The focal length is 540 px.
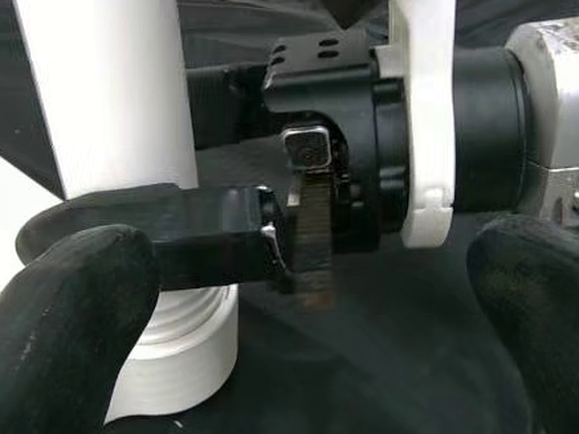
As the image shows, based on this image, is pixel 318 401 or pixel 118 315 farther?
pixel 318 401

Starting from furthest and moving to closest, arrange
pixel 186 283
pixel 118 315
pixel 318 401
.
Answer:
pixel 318 401, pixel 186 283, pixel 118 315

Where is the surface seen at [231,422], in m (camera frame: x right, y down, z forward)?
(-0.019, 0.068, 0.180)

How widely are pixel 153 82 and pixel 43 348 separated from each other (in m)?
0.08

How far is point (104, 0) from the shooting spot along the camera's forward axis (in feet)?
0.38

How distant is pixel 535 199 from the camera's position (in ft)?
0.44

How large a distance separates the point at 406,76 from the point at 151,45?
0.193 feet

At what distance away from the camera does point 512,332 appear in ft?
0.29

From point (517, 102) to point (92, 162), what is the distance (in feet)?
0.33

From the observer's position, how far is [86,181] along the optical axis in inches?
5.18

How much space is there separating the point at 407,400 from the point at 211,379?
0.07m

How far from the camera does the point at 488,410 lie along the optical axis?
0.601ft

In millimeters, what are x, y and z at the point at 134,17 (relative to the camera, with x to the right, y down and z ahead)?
(-35, -45, 119)

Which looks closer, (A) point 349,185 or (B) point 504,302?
(B) point 504,302

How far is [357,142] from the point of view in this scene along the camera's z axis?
12.9 cm

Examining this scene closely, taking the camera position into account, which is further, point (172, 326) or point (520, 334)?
point (172, 326)

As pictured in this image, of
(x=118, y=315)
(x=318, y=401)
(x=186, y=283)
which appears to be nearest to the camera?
(x=118, y=315)

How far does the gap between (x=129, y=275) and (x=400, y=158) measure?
0.07 m

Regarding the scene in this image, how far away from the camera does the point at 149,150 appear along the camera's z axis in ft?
0.43

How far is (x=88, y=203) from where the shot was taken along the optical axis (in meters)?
0.12

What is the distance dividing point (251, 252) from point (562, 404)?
6.1 cm

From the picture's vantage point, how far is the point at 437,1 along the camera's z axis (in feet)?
0.37

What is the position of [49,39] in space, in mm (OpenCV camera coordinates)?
(-54, -40, 118)
